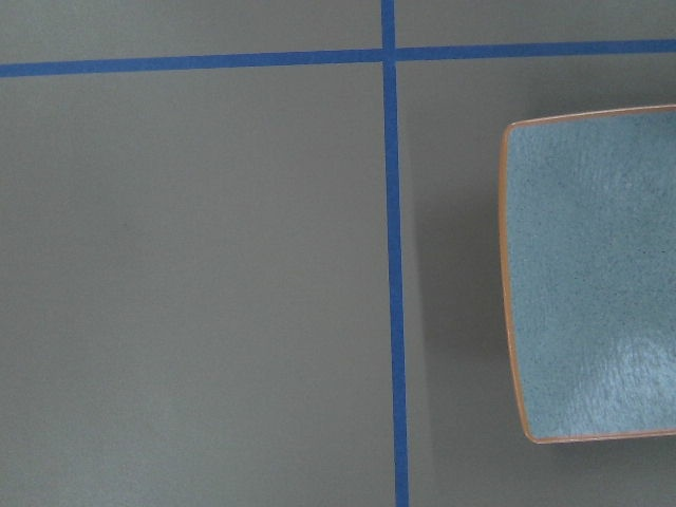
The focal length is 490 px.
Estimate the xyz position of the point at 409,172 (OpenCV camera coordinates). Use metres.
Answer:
(0.055, -0.064, 0.379)

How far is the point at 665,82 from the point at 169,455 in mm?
481

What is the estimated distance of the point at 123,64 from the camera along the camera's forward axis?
15.00 inches

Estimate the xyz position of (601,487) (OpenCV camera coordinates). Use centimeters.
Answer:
(20.5, 18.1, 38.0)

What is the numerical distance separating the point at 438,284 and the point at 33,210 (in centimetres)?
32.3

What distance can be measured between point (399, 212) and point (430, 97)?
3.60 inches

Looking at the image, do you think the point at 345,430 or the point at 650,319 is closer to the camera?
the point at 650,319

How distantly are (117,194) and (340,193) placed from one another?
6.85 inches

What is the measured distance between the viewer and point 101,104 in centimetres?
38.2

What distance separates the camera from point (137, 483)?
1.269 feet

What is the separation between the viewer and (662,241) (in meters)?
0.321

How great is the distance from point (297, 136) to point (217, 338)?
0.169 metres

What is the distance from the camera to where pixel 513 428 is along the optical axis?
0.381 metres

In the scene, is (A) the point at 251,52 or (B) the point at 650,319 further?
(A) the point at 251,52

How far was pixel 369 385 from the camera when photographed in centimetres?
38.2

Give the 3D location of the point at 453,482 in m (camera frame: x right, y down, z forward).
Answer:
(0.090, 0.177, 0.383)

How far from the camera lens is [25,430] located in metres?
0.388

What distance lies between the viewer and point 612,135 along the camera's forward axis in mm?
317

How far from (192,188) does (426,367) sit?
229 millimetres

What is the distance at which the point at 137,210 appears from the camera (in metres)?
0.383

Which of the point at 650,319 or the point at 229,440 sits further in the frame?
the point at 229,440
